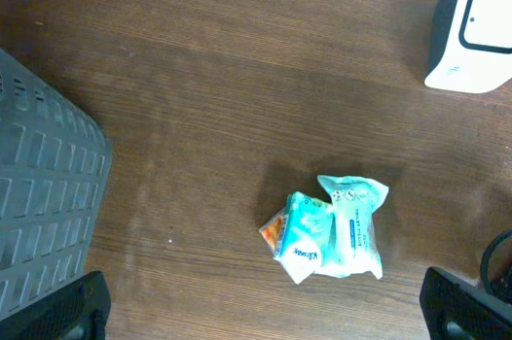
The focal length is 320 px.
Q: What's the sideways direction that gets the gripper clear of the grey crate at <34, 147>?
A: right
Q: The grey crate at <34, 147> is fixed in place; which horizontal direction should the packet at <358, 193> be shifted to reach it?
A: left
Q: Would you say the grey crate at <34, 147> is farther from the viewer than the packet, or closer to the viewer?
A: closer
